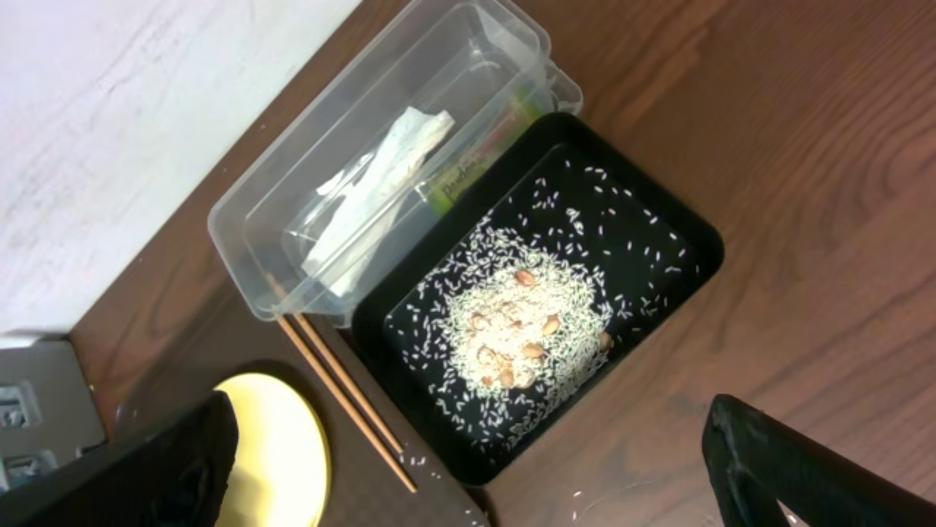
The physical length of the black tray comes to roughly 28.7 cm.
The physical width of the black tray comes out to 19.1 cm.
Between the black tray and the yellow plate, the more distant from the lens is the yellow plate.
